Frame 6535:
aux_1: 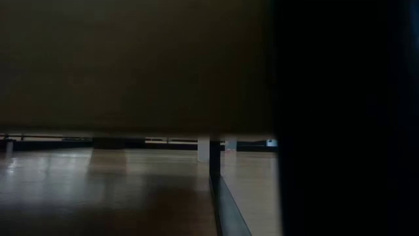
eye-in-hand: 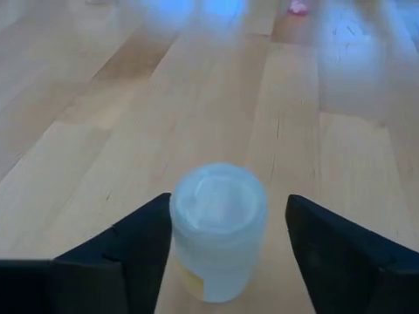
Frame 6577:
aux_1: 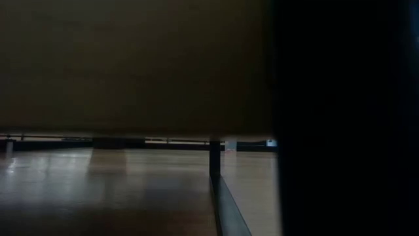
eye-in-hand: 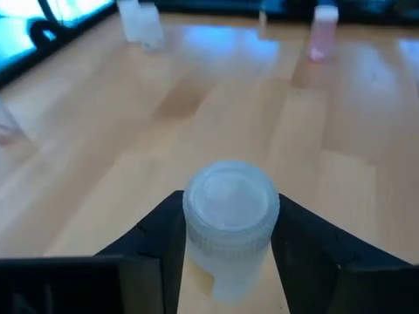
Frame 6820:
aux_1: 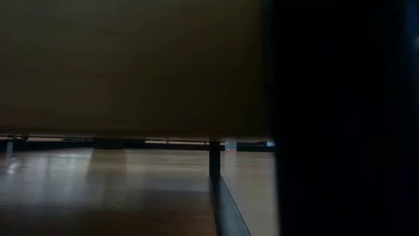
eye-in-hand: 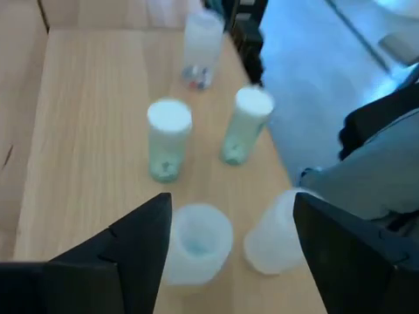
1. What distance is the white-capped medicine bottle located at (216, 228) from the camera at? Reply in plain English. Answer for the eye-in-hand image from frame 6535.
Its depth is about 9.0 centimetres.
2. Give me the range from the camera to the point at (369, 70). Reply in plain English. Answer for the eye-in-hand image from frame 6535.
I'd estimate 25.3 centimetres.
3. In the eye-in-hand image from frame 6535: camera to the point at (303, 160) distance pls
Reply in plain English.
The camera is 18.2 centimetres from the point at (303, 160).
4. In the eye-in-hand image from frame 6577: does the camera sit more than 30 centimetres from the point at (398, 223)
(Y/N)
N.
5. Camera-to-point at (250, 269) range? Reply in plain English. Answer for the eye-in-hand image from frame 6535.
It's 12.4 centimetres away.
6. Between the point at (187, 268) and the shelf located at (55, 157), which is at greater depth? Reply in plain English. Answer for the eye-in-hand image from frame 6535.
I think the shelf located at (55, 157).
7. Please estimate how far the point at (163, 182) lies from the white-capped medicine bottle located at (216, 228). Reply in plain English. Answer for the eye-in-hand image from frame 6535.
That's roughly 8.5 centimetres.
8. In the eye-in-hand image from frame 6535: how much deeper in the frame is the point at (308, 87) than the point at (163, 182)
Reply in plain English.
The gap is 6.6 centimetres.
